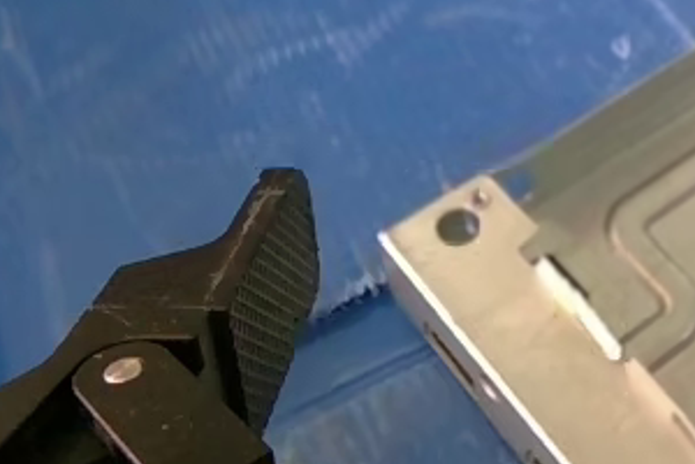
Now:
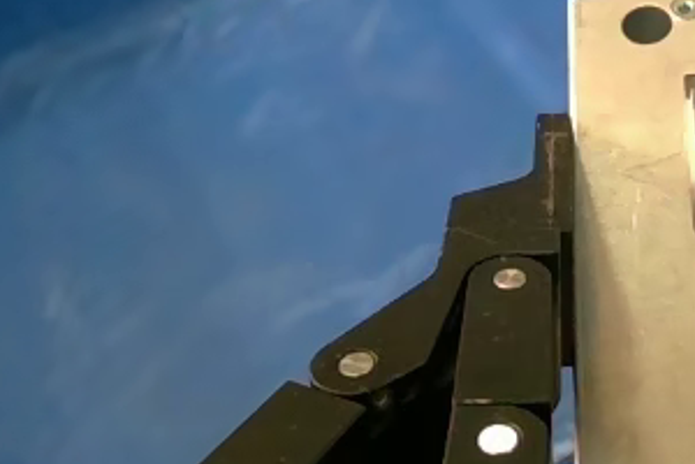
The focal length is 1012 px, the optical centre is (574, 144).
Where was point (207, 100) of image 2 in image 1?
out of view
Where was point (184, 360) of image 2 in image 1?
[143, 101]
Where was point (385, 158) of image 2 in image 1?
out of view
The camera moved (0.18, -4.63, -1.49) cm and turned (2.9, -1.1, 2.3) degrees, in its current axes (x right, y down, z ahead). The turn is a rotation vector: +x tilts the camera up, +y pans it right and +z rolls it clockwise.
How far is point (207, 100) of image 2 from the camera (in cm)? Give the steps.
Match in image 1: out of view, so can't triangulate
Depth by eye ~ 29.4 cm
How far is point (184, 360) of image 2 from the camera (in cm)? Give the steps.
Match in image 1: (143, 101)
Lens distortion: small
With the camera's turn undone = (143, 101) rotated by (-2.9, 1.1, -2.3) degrees = (166, 169)
Parallax in y = 169 - 360 = -191 px
Pixels from centre = 169 - 144 = 25 px
Depth = (focal length * move down - pixels from centre * move ahead) / parallax = (1012 * (-4.63) - 25 * (-1.49)) / (-191) = (-4685.56 - (-37.25)) / (-191) = -4648.31 / (-191) = 24.3 cm
